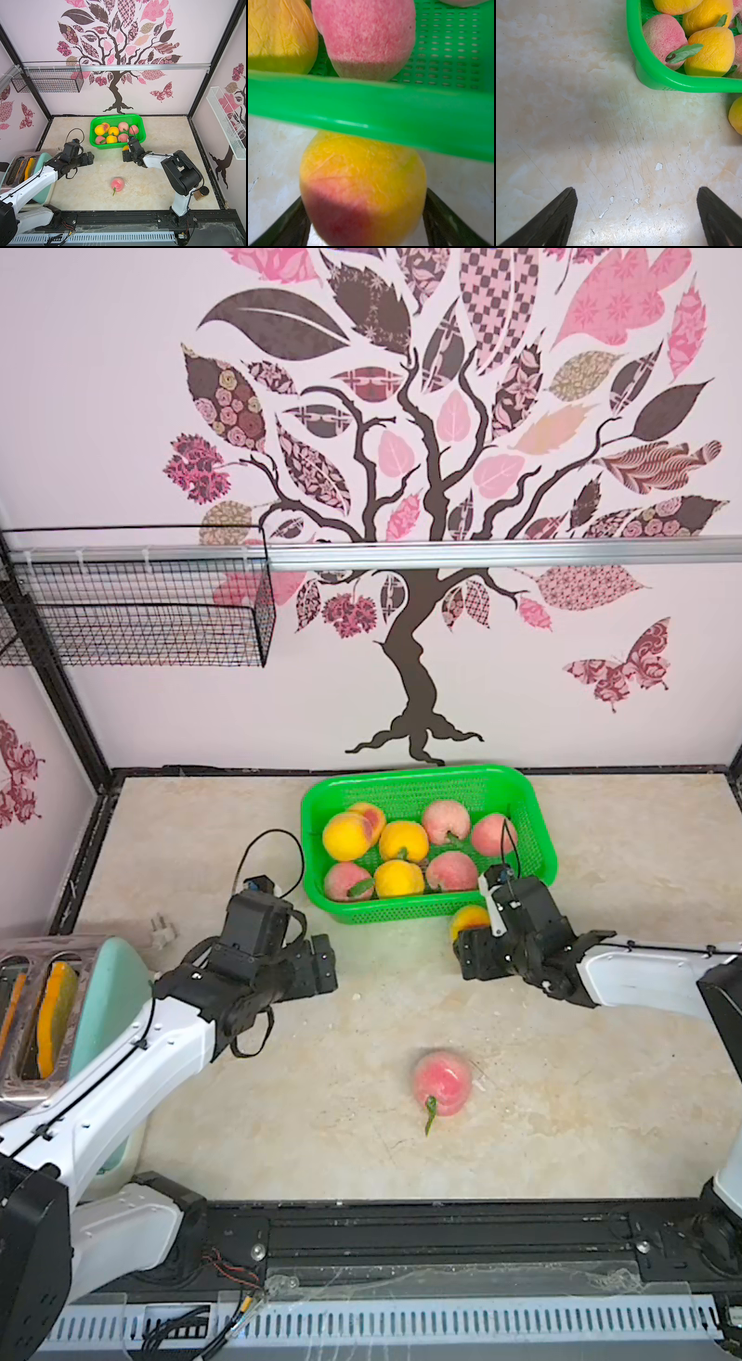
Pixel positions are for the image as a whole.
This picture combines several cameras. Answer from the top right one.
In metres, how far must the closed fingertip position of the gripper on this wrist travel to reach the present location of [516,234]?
0.06

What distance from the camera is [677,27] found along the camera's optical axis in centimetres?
15.8

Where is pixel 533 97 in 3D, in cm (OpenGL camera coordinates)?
(-11.1, 3.2, -19.5)

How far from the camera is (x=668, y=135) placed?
219 millimetres

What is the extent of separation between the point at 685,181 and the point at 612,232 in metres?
0.13

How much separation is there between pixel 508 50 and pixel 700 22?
28.1 centimetres

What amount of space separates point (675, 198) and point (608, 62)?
0.23 m

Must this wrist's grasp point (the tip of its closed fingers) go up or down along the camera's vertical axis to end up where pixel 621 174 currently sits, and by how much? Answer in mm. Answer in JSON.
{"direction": "down", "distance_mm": 21}

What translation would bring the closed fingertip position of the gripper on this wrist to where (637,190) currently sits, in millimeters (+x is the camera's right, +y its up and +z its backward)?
(15, -44, -103)

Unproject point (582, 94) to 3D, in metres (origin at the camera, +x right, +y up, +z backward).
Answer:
(-0.051, 0.039, -0.206)

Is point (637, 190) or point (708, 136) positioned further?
point (708, 136)

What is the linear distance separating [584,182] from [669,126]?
0.492 feet

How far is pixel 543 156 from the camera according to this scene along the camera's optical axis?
188 millimetres

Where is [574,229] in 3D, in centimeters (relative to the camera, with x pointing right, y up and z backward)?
(-5.3, -12.3, -18.1)

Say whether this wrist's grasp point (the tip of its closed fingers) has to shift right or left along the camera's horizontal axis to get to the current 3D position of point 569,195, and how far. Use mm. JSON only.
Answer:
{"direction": "left", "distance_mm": 45}

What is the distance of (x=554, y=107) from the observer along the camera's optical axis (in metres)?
0.20

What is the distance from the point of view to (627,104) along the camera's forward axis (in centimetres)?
21.5

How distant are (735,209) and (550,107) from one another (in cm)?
33.3

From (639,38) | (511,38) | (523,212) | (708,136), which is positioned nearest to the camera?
(639,38)

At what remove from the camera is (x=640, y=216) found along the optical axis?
0.640 feet

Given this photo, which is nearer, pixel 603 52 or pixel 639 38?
pixel 639 38

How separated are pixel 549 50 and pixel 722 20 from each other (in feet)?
0.84

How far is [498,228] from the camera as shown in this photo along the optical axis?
0.563 ft

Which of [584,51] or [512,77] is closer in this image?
[512,77]

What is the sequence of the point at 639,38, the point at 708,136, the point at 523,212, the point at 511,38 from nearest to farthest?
the point at 639,38 → the point at 523,212 → the point at 511,38 → the point at 708,136

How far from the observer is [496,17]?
0.20 meters

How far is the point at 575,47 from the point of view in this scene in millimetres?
215
